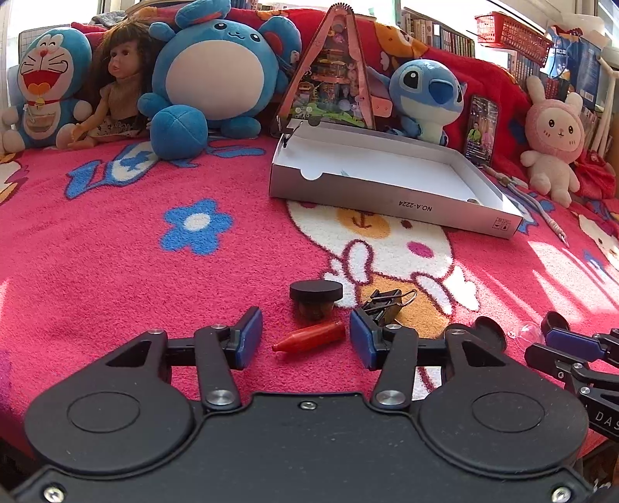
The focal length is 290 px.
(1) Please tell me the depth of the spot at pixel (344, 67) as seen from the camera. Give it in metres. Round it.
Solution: 0.41 meters
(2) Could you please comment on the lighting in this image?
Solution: Bright daylight comes in from the back, leaving sunlit patches on the right and darker shading on the gripper.
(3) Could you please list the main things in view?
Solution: Plush toys, a doll, a shallow box, a patterned blanket, a binder clip, a small red object, a dark-lidded jar, books, a red basket and gripper jaws.
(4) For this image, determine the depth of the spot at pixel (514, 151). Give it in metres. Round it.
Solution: 0.54 meters
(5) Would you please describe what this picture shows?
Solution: A gripper reaches over a pink-red patterned blanket towards a few small items, with an open white box, plush toys and a doll lined up behind them.
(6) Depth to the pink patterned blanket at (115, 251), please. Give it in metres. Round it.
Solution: 0.19 meters
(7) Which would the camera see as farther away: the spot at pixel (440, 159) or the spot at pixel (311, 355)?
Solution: the spot at pixel (440, 159)
